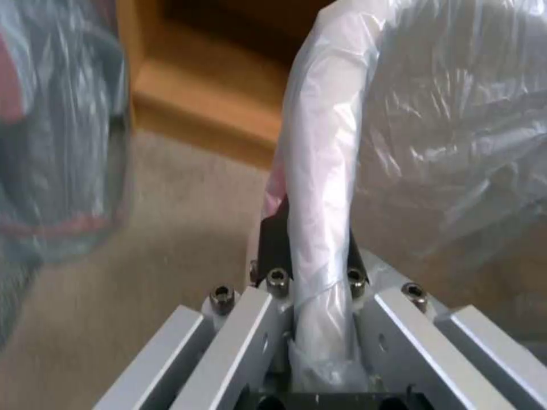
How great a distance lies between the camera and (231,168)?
0.501 meters

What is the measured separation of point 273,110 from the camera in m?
0.511

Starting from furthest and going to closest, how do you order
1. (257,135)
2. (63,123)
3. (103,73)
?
(257,135)
(103,73)
(63,123)

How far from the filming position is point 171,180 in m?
0.451

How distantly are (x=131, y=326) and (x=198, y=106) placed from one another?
260 millimetres

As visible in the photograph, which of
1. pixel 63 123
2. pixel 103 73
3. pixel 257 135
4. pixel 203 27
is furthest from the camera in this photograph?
pixel 203 27

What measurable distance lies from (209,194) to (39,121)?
0.229 metres

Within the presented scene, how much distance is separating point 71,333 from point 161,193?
180mm

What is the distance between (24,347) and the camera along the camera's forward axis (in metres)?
0.298

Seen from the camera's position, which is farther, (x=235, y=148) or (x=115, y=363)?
(x=235, y=148)

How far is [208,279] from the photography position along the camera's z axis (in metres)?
0.399

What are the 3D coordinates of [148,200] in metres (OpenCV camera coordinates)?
(-0.188, -0.006, 0.422)

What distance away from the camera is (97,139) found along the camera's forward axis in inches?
13.67

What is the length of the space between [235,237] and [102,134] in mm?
210

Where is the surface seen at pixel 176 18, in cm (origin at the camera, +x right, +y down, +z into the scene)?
(-18.8, -27.3, 54.0)

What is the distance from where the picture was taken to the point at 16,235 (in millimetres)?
312

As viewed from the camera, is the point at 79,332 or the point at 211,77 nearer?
the point at 79,332

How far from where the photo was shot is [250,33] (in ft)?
1.993

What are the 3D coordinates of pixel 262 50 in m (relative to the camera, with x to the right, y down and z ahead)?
(-0.022, -0.247, 0.593)

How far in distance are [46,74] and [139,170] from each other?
0.536 feet

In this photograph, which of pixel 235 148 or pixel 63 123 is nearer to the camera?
pixel 63 123

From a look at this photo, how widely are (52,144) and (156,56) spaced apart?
0.219 meters

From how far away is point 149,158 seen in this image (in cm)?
45.2
